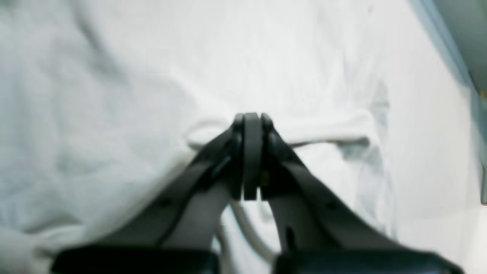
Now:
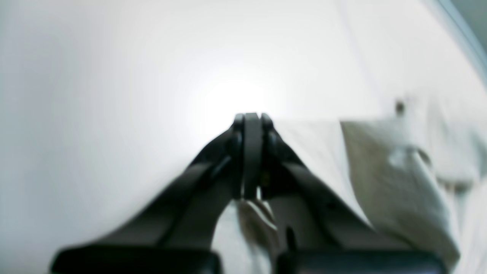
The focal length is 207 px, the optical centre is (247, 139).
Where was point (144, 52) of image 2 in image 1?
out of view
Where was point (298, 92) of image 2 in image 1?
[236, 36]
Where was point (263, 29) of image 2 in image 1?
out of view
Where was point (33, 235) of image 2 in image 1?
out of view
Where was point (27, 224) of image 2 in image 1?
out of view
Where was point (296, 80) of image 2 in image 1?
[234, 22]
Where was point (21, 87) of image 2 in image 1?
out of view
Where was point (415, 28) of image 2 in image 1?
out of view
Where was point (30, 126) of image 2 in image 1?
out of view
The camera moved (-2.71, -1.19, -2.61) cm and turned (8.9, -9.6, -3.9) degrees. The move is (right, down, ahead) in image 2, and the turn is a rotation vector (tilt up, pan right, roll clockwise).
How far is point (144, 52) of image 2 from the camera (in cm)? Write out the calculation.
Match in image 1: out of view, so can't triangulate
Depth by eye ~ 18.2 cm
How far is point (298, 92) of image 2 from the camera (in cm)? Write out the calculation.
Match in image 1: (236, 36)
Lens distortion: small
Corrected for the turn = (236, 36) rotated by (-8.9, 9.6, 3.9) degrees = (276, 74)
Shift in x = 276 - 298 = -22 px
Pixels from centre = 276 - 247 = 29 px
Depth = (focal length * move right - pixels from centre * move ahead) / shift = (207 * (-2.71) - 29 * (-2.61)) / (-22) = (-560.97 - (-75.69)) / (-22) = -485.28 / (-22) = 22.1 cm
